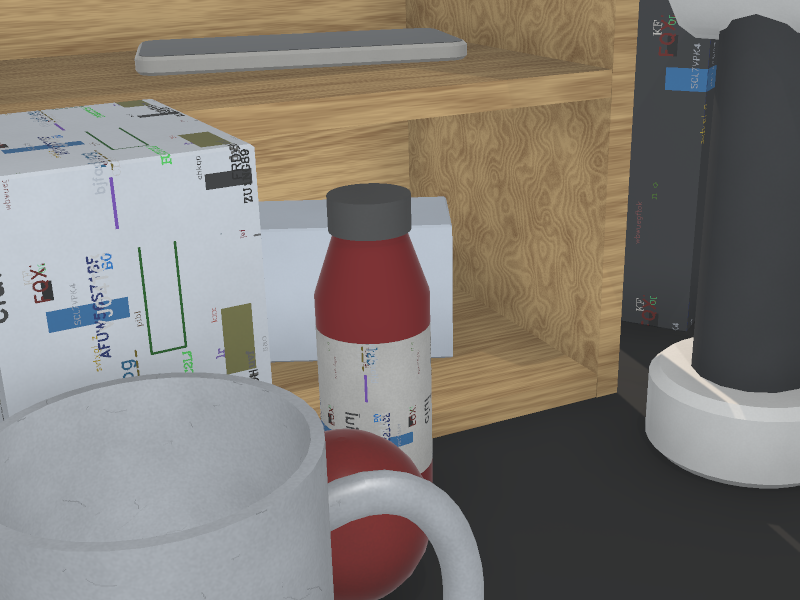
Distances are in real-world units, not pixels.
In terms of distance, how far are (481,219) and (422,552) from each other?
256 millimetres

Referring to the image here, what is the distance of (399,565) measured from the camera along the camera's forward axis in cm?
31.3

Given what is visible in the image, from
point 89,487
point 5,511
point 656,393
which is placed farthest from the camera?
point 656,393

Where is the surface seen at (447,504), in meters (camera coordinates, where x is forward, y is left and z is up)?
(0.231, -0.011, -0.047)

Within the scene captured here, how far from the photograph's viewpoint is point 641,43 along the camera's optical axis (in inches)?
19.94

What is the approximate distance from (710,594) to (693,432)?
0.08 metres

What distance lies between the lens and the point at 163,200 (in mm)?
243

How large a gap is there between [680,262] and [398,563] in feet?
0.93

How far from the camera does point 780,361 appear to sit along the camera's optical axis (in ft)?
1.28

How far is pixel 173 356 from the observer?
256mm

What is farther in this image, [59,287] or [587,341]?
[587,341]

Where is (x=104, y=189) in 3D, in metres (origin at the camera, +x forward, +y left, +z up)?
(0.235, 0.069, 0.026)

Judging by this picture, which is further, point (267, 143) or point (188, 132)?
point (267, 143)

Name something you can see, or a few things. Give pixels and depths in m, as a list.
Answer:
- phone [296, 51]: 0.443 m

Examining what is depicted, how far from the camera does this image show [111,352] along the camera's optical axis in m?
0.25

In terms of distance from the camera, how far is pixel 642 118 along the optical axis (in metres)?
0.52

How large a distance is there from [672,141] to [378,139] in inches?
6.91

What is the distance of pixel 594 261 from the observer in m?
0.46
